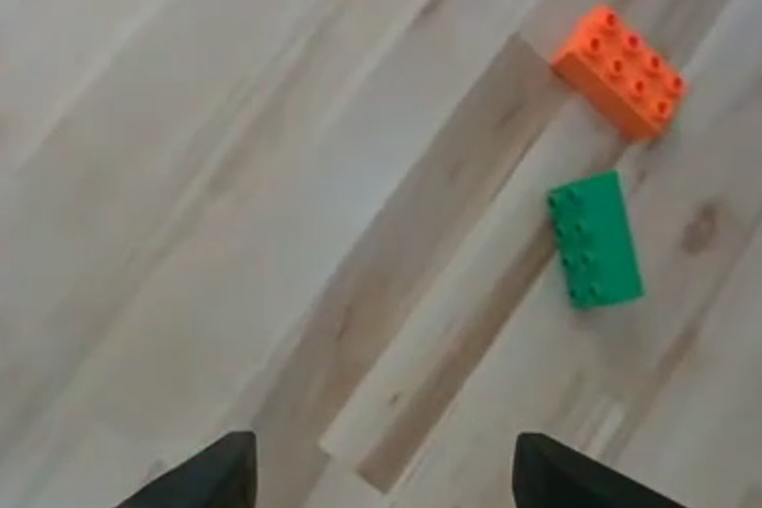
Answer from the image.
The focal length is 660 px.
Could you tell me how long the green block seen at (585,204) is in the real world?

0.060 metres

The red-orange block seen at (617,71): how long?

0.066 metres

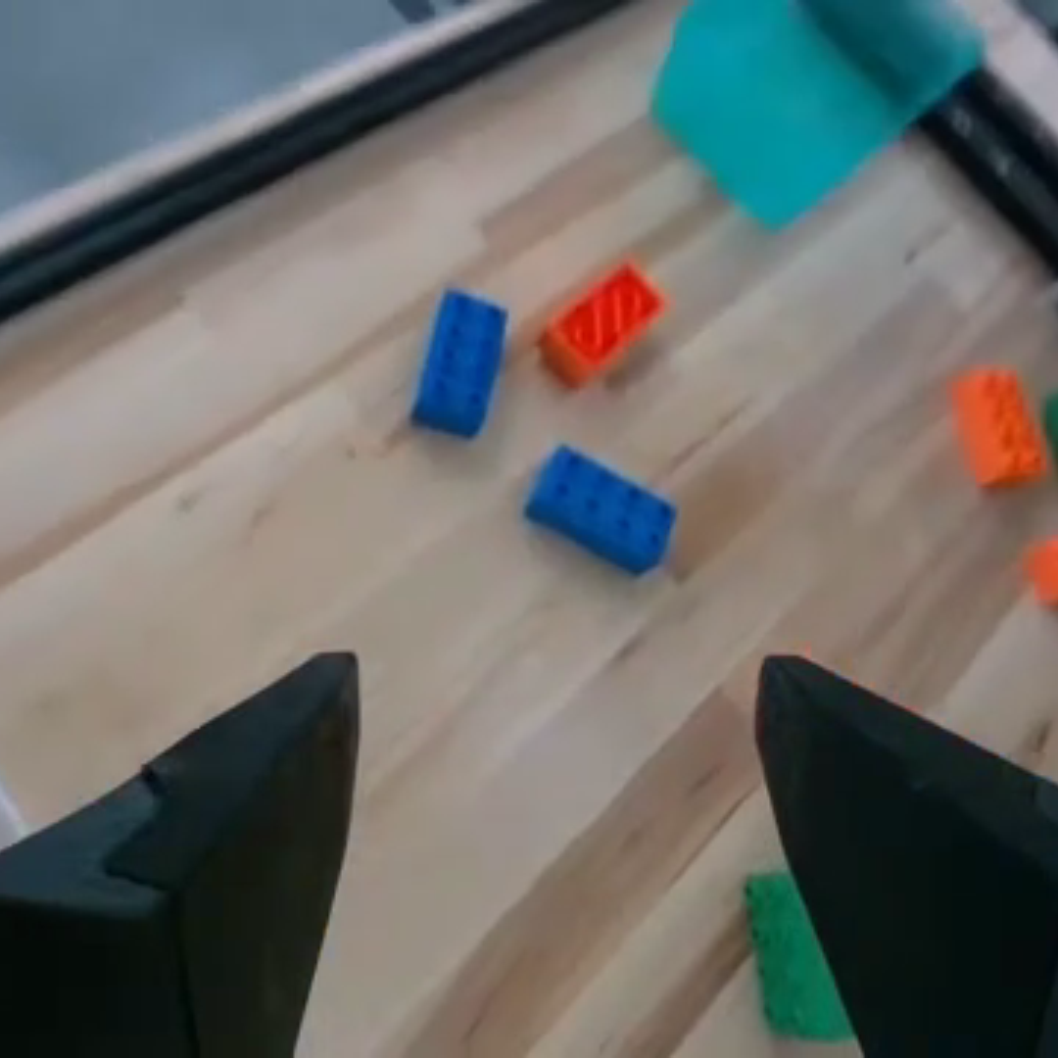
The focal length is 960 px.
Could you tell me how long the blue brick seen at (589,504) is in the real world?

0.064 metres

